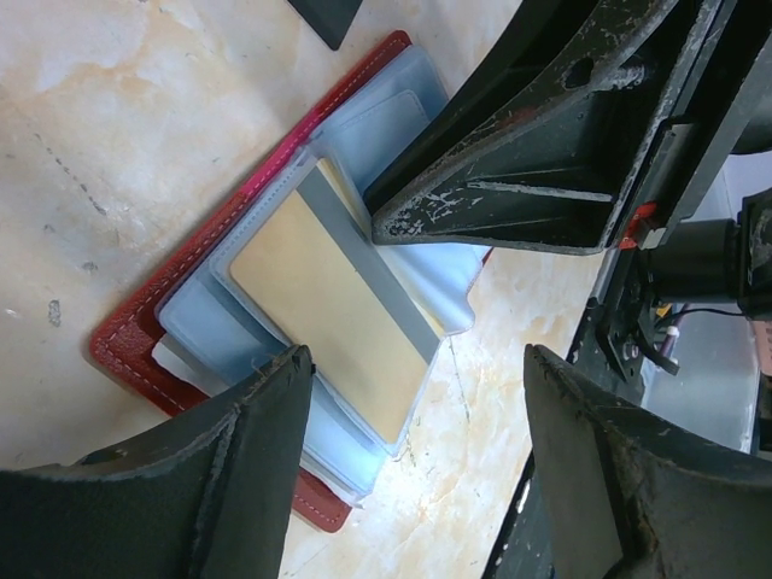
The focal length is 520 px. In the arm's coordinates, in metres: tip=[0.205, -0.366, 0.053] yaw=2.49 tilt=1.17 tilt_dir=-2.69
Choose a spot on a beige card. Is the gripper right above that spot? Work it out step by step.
Beige card: pixel (329, 306)
Spot straight below the gripper: (354, 354)
Offset right in the picture ≈ -0.010 m
Offset up in the picture ≈ 0.014 m
Picture right, in the arm's axes = (cos(yaw), sin(yaw)) = (cos(2.49), sin(2.49)) = (-0.795, 0.606)
Picture up, in the arm's axes = (-sin(yaw), cos(yaw)) = (-0.606, -0.795)
Move = offset right · picture right + offset up · picture up = -0.010 · (-0.795, 0.606) + 0.014 · (-0.606, -0.795) = (-0.001, -0.017) m
Target = tip + move = (0.205, -0.366) + (-0.001, -0.017) = (0.204, -0.383) m
Length of the move = √((-0.001)² + (-0.017)²) = 0.017 m
Lined up (within 0.02 m)? 0.017 < 0.02, so yes
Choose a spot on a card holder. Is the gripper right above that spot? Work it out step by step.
Card holder: pixel (124, 344)
Spot straight below the gripper: (354, 354)
Offset right in the picture ≈ -0.065 m
Offset up in the picture ≈ 0.003 m
Picture right, in the arm's axes = (cos(yaw), sin(yaw)) = (cos(2.49), sin(2.49)) = (-0.795, 0.606)
Picture up, in the arm's axes = (-sin(yaw), cos(yaw)) = (-0.606, -0.795)
Move = offset right · picture right + offset up · picture up = -0.065 · (-0.795, 0.606) + 0.003 · (-0.606, -0.795) = (0.050, -0.042) m
Target = tip + move = (0.205, -0.366) + (0.050, -0.042) = (0.255, -0.408) m
Length of the move = √(0.050² + (-0.042)²) = 0.065 m
Lined up (within 0.02 m)? 0.065 ≥ 0.02, so no
